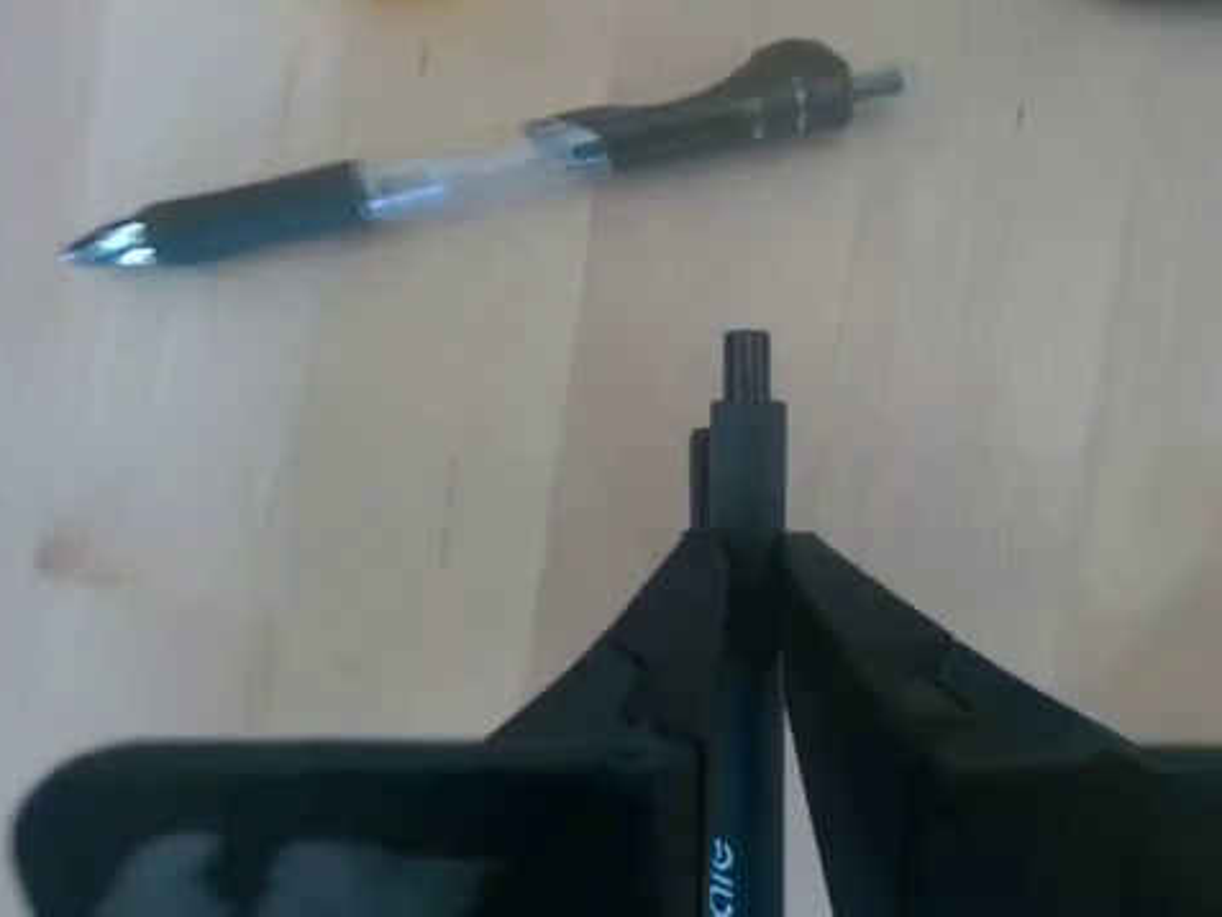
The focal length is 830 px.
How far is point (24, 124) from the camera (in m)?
0.144
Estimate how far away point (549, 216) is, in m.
0.142
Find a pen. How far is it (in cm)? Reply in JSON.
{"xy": [790, 96], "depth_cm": 13.6}
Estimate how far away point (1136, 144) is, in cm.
13.8
